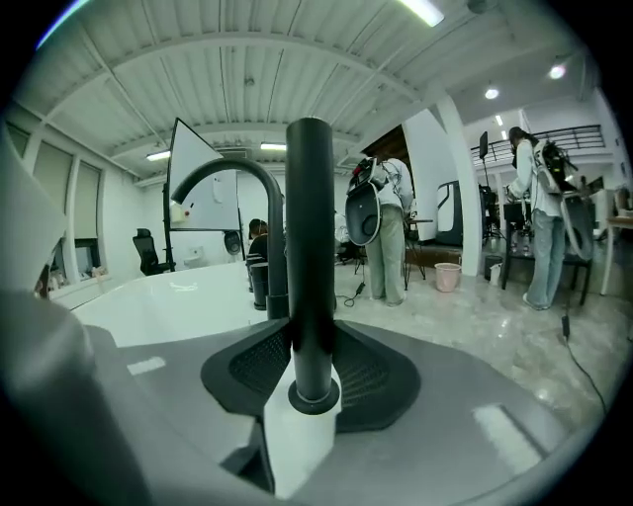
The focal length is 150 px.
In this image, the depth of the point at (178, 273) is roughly 0.63 metres.
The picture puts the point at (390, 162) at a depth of 1.03 metres.
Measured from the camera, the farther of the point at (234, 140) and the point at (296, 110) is the point at (234, 140).
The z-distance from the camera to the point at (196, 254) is 3.10 metres.
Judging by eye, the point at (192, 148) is 0.88 metres from the camera.
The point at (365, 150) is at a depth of 3.25 metres.
